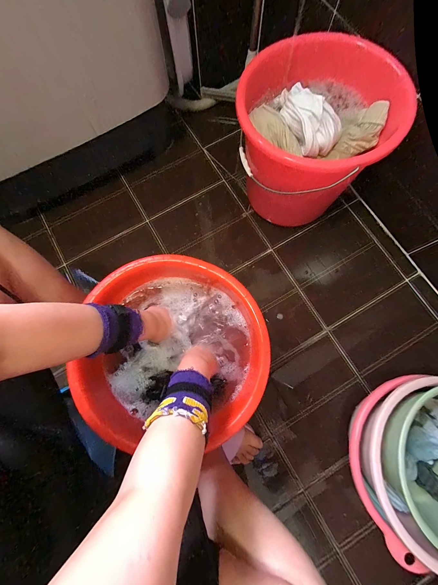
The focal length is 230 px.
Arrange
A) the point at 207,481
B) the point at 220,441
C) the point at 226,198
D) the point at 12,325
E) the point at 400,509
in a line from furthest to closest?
the point at 226,198 → the point at 400,509 → the point at 207,481 → the point at 220,441 → the point at 12,325

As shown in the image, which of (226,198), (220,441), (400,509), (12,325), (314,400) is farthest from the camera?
(226,198)

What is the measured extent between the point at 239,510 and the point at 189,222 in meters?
0.73

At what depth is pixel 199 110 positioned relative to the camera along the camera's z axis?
85.5cm

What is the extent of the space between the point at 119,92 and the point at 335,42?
0.48 metres

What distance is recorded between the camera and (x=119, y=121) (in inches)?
23.81

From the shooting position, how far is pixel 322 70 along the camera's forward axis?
547 millimetres

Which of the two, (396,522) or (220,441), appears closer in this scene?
(220,441)

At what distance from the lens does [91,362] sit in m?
0.46

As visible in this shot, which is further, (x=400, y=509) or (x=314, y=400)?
(x=314, y=400)

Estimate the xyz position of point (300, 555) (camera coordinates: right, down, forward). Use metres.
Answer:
(0.112, 0.360, 0.318)

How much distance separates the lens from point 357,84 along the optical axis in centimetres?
56.5

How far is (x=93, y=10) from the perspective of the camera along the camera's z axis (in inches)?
12.95

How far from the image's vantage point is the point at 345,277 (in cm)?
74.1

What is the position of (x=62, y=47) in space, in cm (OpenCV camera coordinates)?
(-25.1, -39.2, 37.1)

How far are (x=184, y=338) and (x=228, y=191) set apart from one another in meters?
0.54

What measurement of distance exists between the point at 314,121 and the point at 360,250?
425 mm

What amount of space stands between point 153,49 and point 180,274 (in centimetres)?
46.6

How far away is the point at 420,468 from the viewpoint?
525 millimetres

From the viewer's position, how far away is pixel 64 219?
81.4cm

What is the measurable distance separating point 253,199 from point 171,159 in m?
0.32

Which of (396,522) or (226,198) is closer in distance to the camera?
(396,522)

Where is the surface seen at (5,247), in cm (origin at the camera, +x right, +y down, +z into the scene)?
(-34.9, -7.4, 37.9)
